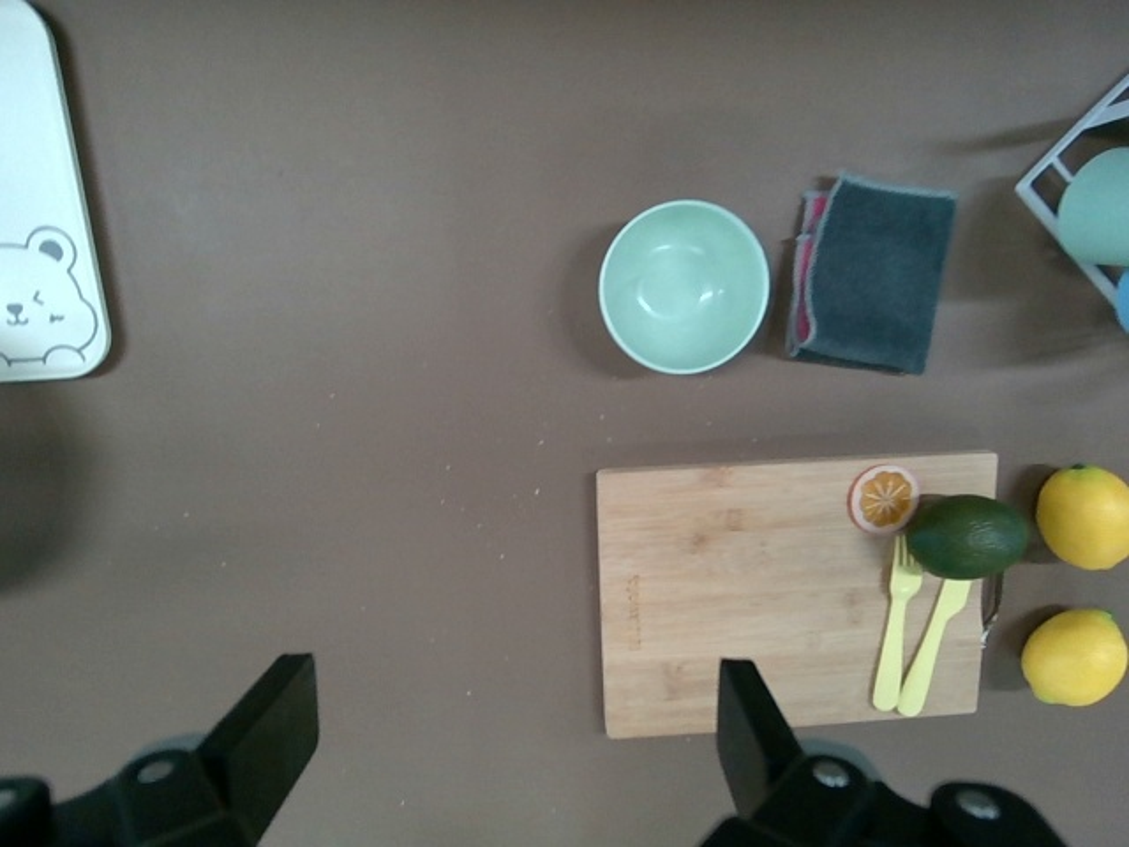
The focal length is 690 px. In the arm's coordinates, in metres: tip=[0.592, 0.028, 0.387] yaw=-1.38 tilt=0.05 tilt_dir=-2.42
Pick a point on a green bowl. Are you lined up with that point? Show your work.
Green bowl: at (683, 274)
Going straight down, the gripper lands at: (537, 424)
Error right in the picture: about 0.112 m
Error up in the picture: about 0.115 m
Picture right, in the arm's axes = (cos(yaw), sin(yaw)) = (cos(-1.38), sin(-1.38)) = (0.190, -0.982)
Picture up, in the arm's axes = (-sin(yaw), cos(yaw)) = (0.982, 0.190)
Move = error right * picture right + error up * picture up = 0.112 * (0.190, -0.982) + 0.115 * (0.982, 0.190) = (0.134, -0.088) m
Target = tip + move = (0.592, 0.028) + (0.134, -0.088) = (0.726, -0.060) m
Distance to move = sqrt(0.134^2 + (-0.088)^2) = 0.160 m
Lined up (within 0.02 m)? 0.160 >= 0.02, so no
